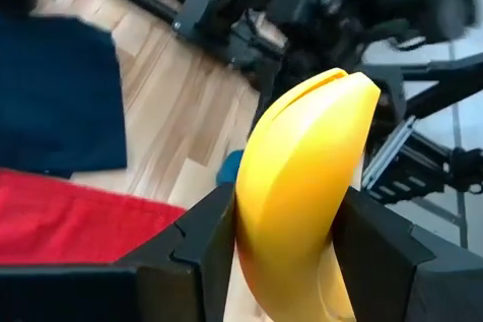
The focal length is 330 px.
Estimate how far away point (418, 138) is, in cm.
71.1
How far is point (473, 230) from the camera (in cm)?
216.9
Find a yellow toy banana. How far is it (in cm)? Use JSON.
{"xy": [303, 149], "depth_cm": 8.2}
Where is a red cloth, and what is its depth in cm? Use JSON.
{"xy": [13, 218], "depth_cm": 35.3}
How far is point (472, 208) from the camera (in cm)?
225.6
